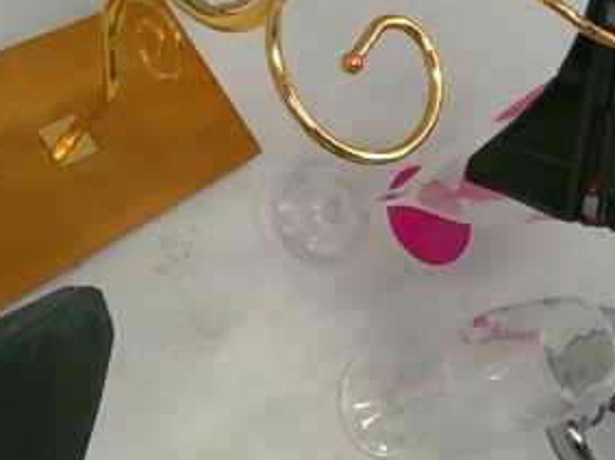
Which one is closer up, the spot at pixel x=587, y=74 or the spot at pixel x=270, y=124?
the spot at pixel x=587, y=74
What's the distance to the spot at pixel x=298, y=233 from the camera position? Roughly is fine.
0.62 m
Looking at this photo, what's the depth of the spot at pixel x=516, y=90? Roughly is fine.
0.77 m
